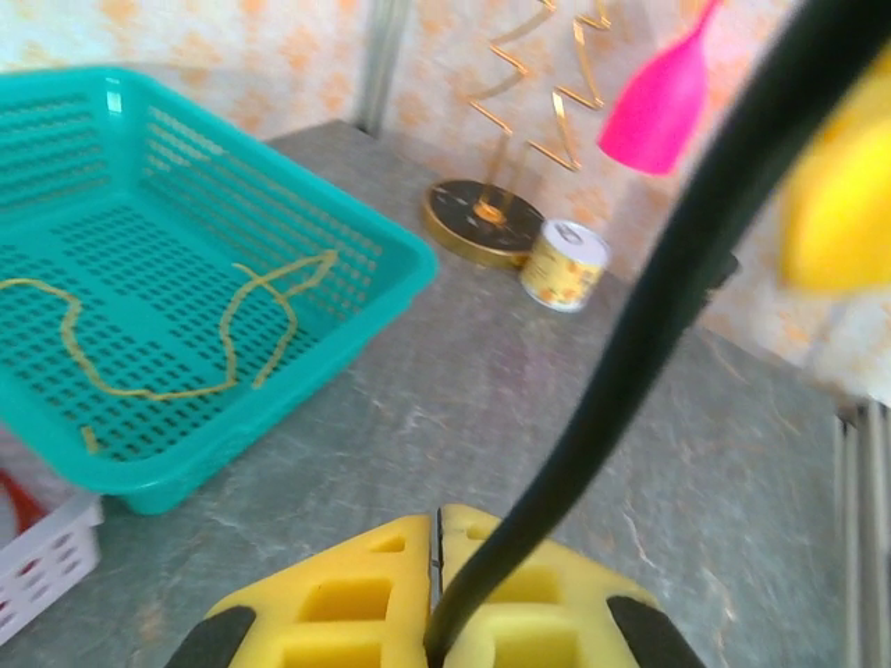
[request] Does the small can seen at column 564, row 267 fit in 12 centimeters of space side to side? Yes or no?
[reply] yes
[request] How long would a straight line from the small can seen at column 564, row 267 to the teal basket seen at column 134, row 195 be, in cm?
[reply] Somewhere around 41.0 centimeters.
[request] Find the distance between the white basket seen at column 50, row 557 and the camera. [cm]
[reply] Somewhere near 23.9 centimeters.
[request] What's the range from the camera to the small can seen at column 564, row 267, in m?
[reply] Around 0.538 meters.
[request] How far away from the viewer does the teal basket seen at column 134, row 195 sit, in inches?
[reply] It's roughly 19.6 inches from the lens.
